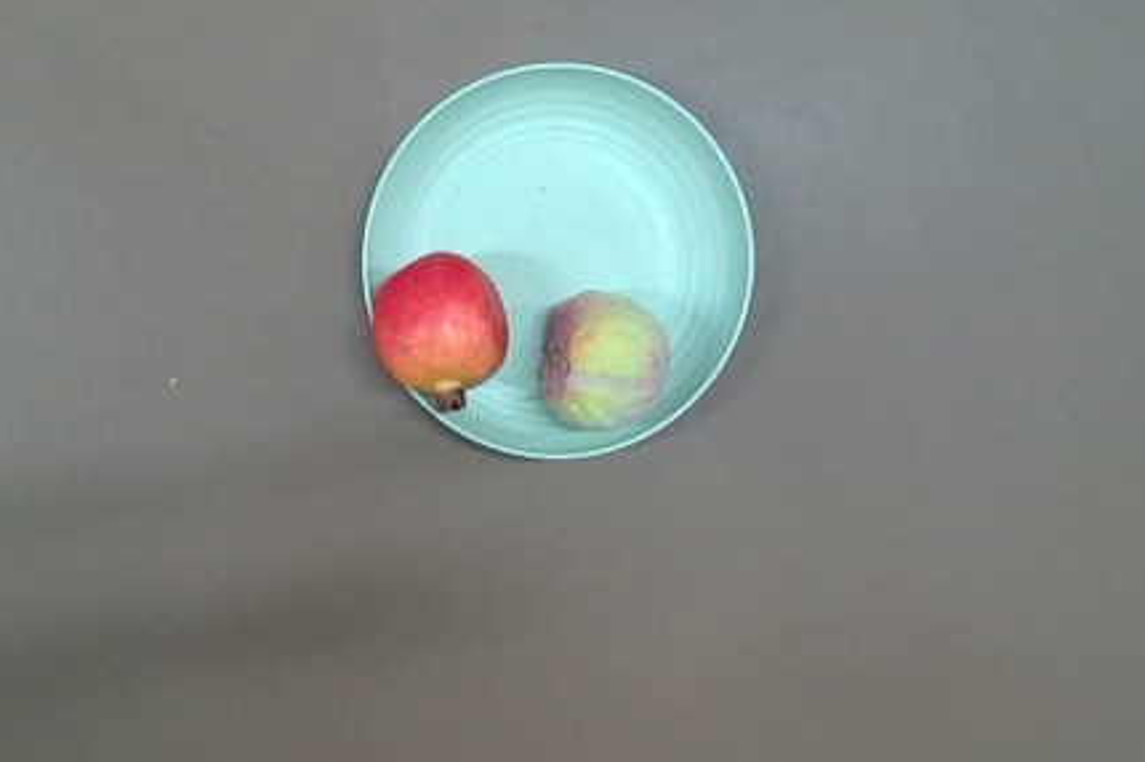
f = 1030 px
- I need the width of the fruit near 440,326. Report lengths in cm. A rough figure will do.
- The width of the fruit near 440,326 is 7 centimetres.
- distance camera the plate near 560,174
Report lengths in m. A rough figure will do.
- Looking through the camera, the plate near 560,174 is about 0.61 metres away.
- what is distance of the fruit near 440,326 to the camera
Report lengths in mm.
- The camera sees the fruit near 440,326 at a depth of 547 millimetres.
